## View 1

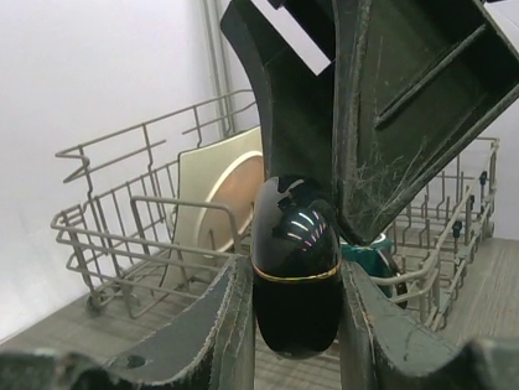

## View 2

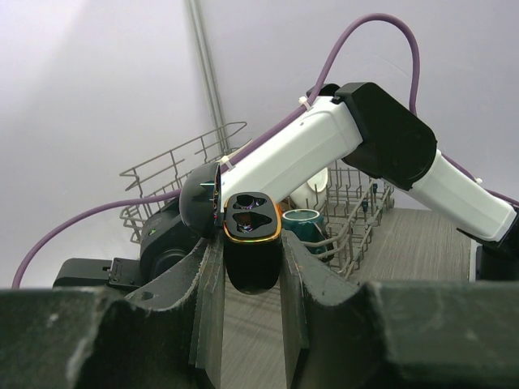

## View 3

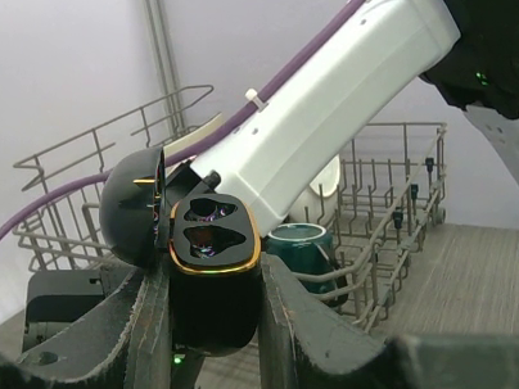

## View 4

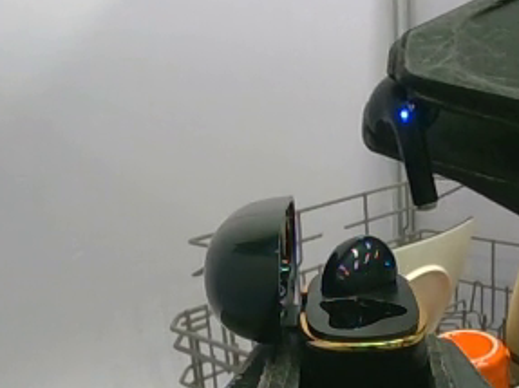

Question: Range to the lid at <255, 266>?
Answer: 0.128 m

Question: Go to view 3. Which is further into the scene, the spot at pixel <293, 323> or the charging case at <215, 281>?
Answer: the charging case at <215, 281>

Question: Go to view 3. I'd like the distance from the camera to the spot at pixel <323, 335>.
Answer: 0.085 m

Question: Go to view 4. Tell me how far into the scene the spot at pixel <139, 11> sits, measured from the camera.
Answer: 0.821 m

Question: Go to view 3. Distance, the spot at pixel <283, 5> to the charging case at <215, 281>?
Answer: 0.837 m

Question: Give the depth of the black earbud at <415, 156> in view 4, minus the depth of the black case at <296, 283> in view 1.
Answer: 0.034 m

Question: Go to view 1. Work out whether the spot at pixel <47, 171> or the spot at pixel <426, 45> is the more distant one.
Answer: the spot at pixel <47, 171>

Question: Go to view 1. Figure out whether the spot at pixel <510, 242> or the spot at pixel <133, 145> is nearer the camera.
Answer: the spot at pixel <510, 242>

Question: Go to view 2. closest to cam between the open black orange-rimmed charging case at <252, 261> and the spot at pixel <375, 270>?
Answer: the open black orange-rimmed charging case at <252, 261>

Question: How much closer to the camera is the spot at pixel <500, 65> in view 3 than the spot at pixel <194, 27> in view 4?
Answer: 0.540 m

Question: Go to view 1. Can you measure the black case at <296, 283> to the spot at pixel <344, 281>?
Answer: 0.013 m

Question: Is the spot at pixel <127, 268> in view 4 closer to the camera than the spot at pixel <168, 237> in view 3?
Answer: no

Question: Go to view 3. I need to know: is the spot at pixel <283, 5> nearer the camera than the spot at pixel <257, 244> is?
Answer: no

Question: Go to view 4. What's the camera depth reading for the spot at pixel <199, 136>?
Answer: 0.877 m

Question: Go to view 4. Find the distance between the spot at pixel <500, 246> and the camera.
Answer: 0.966 m

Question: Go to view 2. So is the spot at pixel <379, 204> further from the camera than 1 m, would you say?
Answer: no

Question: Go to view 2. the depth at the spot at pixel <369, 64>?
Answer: 0.761 m

